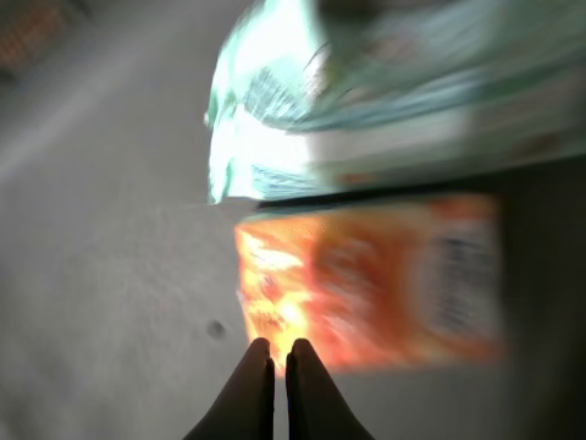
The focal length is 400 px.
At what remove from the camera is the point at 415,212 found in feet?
0.373

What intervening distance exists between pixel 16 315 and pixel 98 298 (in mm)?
38

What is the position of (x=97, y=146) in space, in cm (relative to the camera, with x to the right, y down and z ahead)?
(-7.3, -2.7, 14.4)

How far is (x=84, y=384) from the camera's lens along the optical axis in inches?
6.25

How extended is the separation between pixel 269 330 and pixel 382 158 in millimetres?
63

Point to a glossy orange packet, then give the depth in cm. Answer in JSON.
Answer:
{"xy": [371, 287], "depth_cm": 11.6}

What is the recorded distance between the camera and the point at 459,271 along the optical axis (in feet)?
0.373

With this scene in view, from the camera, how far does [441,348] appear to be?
11.7cm

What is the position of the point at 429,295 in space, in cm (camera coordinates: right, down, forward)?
(3.9, 2.1, 11.4)

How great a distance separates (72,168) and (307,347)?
0.377 ft

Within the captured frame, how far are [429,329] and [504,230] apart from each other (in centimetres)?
4.8

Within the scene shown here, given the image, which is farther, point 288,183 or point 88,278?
point 88,278

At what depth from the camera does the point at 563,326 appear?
0.139 metres

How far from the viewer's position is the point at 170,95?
13.9 centimetres

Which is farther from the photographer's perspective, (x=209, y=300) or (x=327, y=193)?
(x=209, y=300)

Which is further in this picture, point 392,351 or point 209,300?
point 209,300

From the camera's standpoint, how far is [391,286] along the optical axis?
0.115 meters

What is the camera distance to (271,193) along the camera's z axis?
131mm
